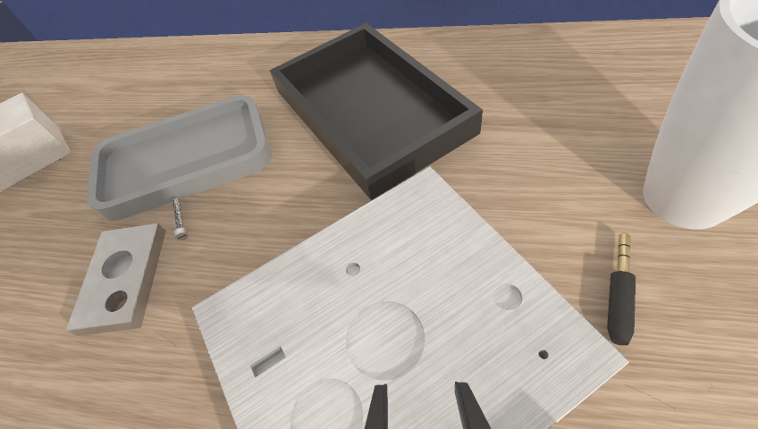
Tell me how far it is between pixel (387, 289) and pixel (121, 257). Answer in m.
0.205 metres

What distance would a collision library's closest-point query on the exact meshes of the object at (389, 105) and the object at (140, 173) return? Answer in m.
0.026 metres

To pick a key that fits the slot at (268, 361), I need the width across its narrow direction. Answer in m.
0.007 metres

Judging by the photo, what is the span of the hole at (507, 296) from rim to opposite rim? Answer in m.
0.016 metres

